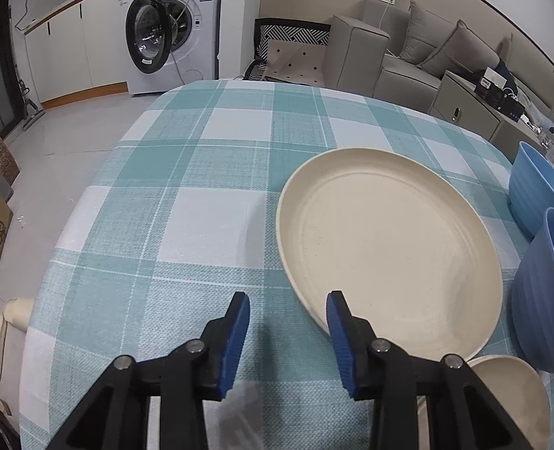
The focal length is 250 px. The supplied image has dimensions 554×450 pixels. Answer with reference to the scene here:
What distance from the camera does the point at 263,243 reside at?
17.8 cm

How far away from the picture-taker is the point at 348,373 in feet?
0.23

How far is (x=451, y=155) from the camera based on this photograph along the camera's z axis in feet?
0.99

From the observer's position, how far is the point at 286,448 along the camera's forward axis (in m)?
0.10

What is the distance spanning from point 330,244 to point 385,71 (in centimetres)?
116.4

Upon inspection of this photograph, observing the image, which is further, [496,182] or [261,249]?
[496,182]

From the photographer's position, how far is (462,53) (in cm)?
85.9

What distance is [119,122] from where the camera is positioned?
111.2cm

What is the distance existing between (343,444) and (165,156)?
279 millimetres

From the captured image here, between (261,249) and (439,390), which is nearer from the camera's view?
(439,390)

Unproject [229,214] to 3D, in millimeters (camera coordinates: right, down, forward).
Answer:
(-36, -8, 191)

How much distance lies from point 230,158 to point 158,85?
1.46 metres

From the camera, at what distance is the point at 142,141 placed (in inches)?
9.66

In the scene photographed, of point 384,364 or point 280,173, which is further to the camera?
point 280,173

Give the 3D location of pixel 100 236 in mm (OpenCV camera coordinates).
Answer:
(-145, 8, 166)

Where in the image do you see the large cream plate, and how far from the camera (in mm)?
(392, 244), 185 mm

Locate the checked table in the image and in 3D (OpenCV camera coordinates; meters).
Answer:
[192, 216], at (-0.065, -0.007, 0.187)

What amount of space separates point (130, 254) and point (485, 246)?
0.976 feet

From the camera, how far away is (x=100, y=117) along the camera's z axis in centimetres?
116.1
